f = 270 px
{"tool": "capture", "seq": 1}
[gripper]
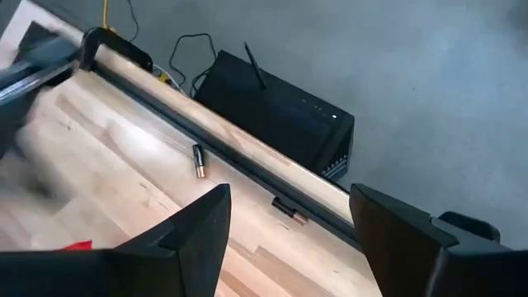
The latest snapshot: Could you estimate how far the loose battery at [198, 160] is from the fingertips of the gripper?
29.3 centimeters.
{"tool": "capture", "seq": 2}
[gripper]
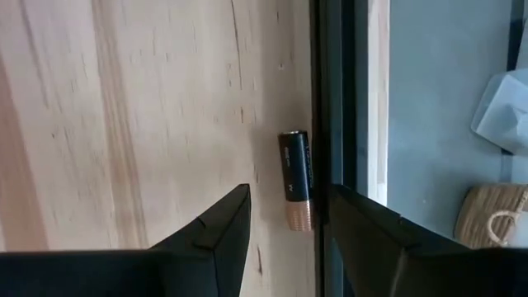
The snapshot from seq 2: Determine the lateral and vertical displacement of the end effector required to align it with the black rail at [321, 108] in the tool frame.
Right: 1.5 centimeters / up: 2.8 centimeters.
